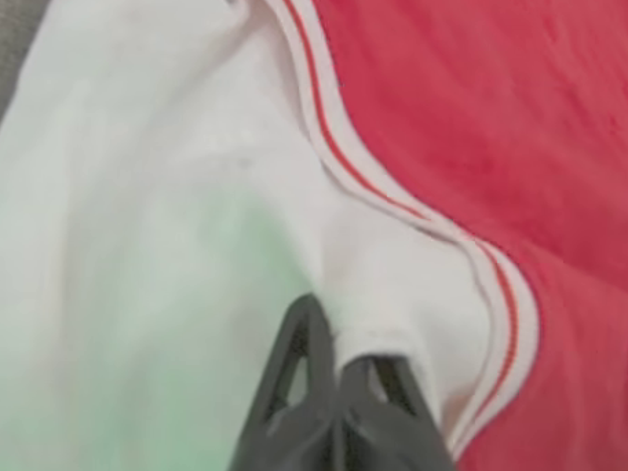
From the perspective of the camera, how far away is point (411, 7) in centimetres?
22.2

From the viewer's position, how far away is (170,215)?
13.5 centimetres

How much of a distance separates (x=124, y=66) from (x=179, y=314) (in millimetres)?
64

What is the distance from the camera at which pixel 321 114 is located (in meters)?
0.174

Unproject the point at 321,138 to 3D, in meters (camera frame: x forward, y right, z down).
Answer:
(0.170, 0.002, -0.024)

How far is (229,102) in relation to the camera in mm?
157

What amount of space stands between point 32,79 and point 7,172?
22 millimetres

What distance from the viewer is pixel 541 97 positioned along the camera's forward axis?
262 millimetres

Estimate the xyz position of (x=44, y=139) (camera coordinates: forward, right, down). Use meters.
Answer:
(0.142, -0.056, -0.020)

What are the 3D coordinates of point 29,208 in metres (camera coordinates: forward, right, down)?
(0.136, -0.056, -0.005)

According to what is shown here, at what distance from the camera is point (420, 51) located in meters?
0.215

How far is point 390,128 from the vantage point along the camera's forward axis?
0.198m

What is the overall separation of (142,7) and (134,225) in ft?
0.190

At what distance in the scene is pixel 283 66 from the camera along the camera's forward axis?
0.174m

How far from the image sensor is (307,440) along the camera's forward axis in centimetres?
8.0
